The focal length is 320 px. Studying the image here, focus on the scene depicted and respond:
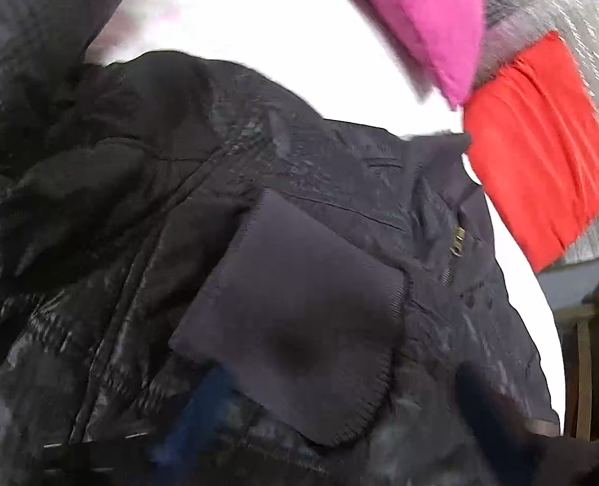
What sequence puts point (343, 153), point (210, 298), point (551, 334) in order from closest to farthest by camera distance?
point (210, 298), point (343, 153), point (551, 334)

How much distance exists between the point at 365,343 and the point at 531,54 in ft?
1.957

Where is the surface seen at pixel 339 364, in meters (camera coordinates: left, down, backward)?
(-0.018, 0.059, -0.145)

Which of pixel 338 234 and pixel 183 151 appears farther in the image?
pixel 338 234

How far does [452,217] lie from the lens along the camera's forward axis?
9.79 inches

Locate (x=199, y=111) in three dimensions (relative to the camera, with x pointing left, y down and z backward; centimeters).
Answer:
(5.3, -6.9, -15.1)

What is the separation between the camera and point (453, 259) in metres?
0.233

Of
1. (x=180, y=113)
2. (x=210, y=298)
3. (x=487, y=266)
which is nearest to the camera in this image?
(x=210, y=298)

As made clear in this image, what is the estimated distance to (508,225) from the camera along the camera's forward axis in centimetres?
45.1

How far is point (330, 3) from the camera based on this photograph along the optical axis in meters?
0.204

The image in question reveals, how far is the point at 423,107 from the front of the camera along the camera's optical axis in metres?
0.244

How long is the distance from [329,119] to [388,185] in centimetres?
6.5

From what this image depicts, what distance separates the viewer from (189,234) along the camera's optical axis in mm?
126

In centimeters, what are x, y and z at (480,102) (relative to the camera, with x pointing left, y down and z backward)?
(-27.2, -23.0, -40.4)

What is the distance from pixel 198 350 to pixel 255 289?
0.038 metres

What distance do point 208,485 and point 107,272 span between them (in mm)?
89

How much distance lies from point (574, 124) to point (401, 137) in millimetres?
471

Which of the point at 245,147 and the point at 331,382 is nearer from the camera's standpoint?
the point at 331,382

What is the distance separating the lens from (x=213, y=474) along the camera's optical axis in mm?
98

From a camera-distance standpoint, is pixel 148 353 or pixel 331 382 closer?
pixel 148 353

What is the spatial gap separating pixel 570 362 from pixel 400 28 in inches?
40.46

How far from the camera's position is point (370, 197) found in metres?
0.203

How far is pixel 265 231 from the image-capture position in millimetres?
146
